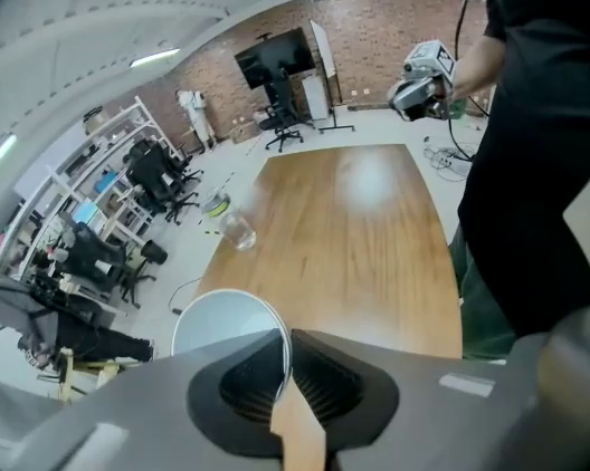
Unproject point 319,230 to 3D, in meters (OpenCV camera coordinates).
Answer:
(0.057, -0.012, 0.399)

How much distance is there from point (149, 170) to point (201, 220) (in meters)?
0.91

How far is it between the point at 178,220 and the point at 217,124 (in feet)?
10.24

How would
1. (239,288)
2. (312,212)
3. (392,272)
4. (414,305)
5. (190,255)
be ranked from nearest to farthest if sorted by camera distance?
(414,305), (392,272), (239,288), (312,212), (190,255)

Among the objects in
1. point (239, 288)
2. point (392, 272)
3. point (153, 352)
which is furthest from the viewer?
point (153, 352)

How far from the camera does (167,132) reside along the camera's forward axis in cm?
374.4

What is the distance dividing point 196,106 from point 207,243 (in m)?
3.91

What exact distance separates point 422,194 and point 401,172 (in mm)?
112

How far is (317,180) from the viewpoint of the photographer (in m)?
0.53

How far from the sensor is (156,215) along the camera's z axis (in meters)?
2.48

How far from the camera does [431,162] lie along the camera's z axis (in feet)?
4.85

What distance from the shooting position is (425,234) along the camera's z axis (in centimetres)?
32.2

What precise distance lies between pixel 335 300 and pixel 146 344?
179.6cm

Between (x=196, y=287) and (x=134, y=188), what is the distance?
66.61 inches

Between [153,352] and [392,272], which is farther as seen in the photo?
[153,352]

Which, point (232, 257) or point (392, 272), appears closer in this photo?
point (392, 272)

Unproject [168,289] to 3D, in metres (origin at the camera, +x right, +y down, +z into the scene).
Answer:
(-1.284, 0.546, 1.396)

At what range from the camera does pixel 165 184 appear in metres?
1.74

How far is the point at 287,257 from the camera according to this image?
37.4 cm

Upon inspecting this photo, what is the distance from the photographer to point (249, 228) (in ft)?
1.34

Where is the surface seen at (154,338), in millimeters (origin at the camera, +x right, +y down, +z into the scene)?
(-1278, 946, 1092)

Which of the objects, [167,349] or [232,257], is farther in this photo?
[167,349]

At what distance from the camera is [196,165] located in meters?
3.40
